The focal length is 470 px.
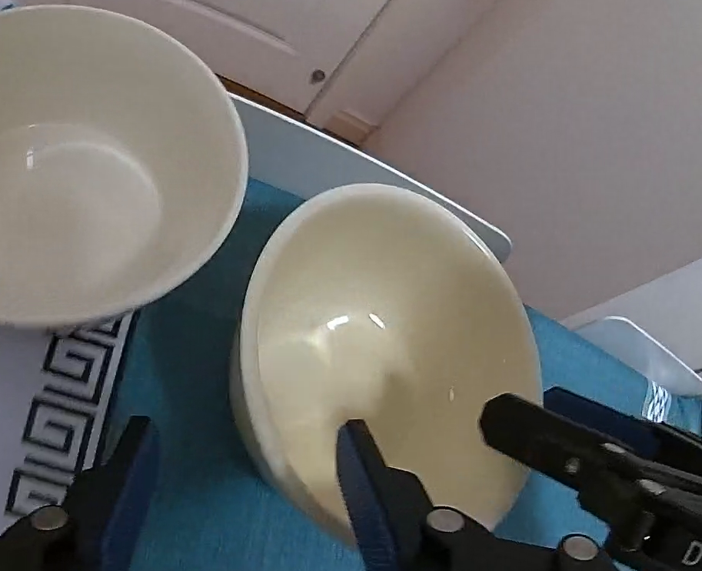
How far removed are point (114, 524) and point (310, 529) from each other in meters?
0.121

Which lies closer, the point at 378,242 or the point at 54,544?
the point at 54,544

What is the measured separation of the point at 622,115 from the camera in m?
0.540

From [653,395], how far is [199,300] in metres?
0.408

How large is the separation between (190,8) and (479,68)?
0.672m

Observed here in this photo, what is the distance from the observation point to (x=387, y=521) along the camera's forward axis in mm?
83

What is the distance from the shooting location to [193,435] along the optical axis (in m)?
0.163

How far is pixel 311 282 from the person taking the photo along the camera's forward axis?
0.168 metres

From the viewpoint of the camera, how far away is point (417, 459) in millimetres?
171

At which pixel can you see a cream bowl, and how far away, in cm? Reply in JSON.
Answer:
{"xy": [387, 316], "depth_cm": 18.9}

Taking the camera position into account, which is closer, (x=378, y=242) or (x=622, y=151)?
(x=378, y=242)

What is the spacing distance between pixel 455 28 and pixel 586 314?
2.458ft

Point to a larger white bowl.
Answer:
(48, 162)

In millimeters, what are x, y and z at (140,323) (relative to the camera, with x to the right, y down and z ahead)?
(-79, 14, 166)

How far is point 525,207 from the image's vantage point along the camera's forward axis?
0.679m

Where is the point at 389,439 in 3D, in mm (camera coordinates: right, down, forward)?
(16, 58, 176)

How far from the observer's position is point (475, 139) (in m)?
0.867

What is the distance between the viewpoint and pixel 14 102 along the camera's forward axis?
0.413ft

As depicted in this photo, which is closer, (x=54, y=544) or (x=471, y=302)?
(x=54, y=544)
